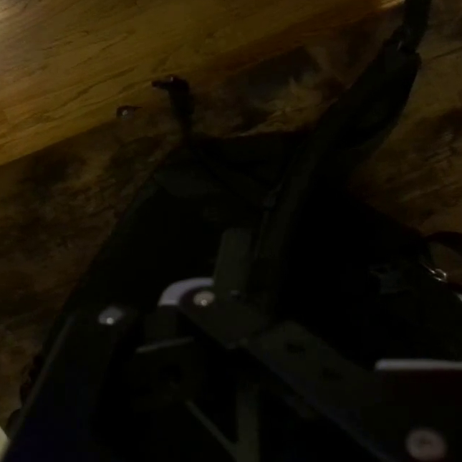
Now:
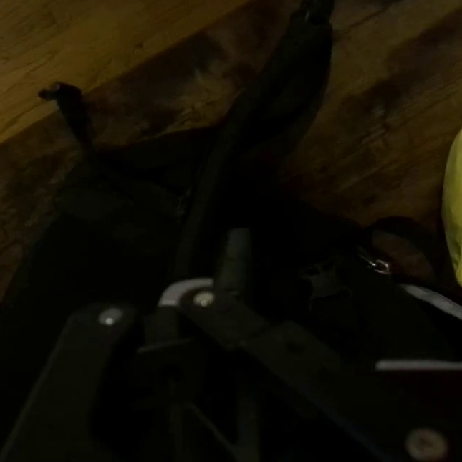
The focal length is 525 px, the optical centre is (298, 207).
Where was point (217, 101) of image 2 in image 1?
[305, 108]
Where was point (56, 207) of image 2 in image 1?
[154, 182]
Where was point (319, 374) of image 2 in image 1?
on the gripper
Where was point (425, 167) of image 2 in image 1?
out of view
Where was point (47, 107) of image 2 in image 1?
[157, 94]
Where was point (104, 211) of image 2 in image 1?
[198, 192]
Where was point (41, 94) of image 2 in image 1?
[154, 83]
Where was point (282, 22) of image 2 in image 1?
[374, 46]
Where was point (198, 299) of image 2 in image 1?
on the gripper
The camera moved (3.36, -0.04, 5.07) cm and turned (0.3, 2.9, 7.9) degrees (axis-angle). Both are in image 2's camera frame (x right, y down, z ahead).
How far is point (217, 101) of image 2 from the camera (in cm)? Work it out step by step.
Match in image 1: (305, 108)
Lens distortion: small
Without the rotation = (305, 108) rotated by (-0.3, -2.9, -7.9) degrees = (265, 113)
Parallax in x = 265 - 217 = 48 px
Pixels from centre = 265 - 298 = -33 px
Depth = (focal length * move right - pixels from centre * move ahead) / parallax = (525 * 3.36 - (-33) * 5.07) / 48 = (1764 - (-167.31)) / 48 = 1931.31 / 48 = 40.2 cm
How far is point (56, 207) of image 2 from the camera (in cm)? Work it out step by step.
Match in image 1: (154, 182)
Lens distortion: small
Without the rotation = (154, 182) rotated by (-0.3, -2.9, -7.9) degrees = (123, 207)
Parallax in x = 123 - 56 = 67 px
Pixels from centre = 123 - 298 = -175 px
Depth = (focal length * move right - pixels from centre * move ahead) / parallax = (525 * 3.36 - (-175) * 5.07) / 67 = (1764 - (-887.25)) / 67 = 2651.25 / 67 = 39.6 cm
